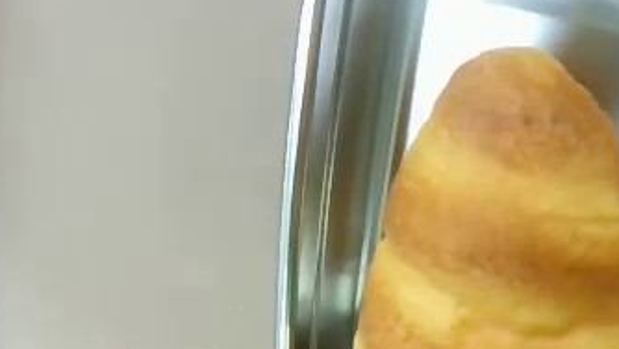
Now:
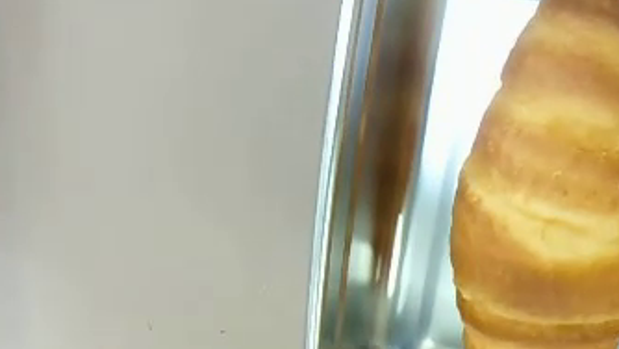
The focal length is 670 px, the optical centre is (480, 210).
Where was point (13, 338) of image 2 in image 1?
out of view
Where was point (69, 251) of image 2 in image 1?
[44, 273]
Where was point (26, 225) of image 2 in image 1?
[1, 245]
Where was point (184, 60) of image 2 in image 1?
[150, 76]
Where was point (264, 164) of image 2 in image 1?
[236, 186]
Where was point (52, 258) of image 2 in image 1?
[28, 280]
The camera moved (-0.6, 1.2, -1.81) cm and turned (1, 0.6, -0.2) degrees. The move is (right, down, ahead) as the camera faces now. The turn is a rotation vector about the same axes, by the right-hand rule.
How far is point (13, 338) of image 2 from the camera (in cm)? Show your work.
Match in image 1: out of view, so can't triangulate
Estimated depth ≈ 28.6 cm
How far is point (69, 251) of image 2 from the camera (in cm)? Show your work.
Match in image 1: (44, 273)
Lens distortion: too large to triangulate
Estimated depth ≈ 25.9 cm
